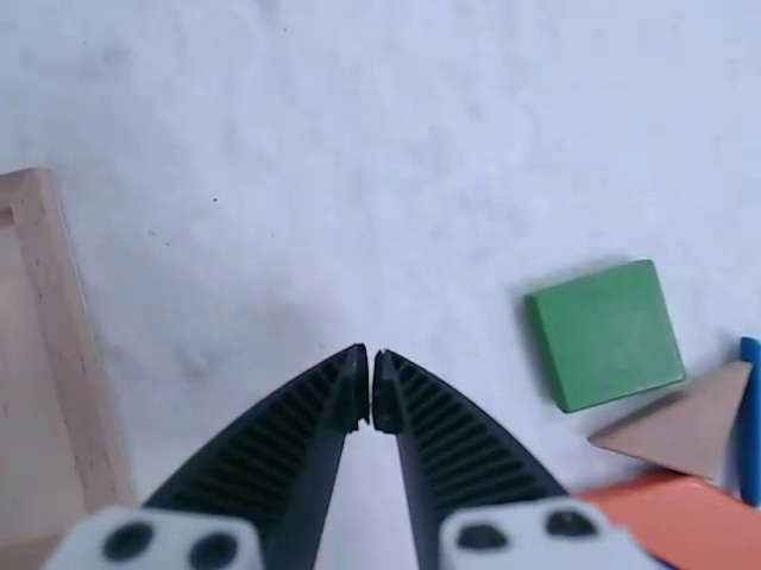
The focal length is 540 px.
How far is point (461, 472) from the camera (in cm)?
9.1
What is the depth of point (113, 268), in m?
0.17
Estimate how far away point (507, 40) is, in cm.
16.6
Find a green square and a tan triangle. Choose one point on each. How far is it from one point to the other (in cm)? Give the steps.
Green square: at (601, 325), depth ≈ 15.9 cm
Tan triangle: at (680, 432), depth ≈ 16.1 cm
Gap in the image plane ≈ 4.0 cm
Depth gap = 16.1 - 15.9 = 0.2 cm
Straight-line distance = √(gap in the image plane² + depth gap²) = √(4.0² + 0.2²) = 4.0 cm
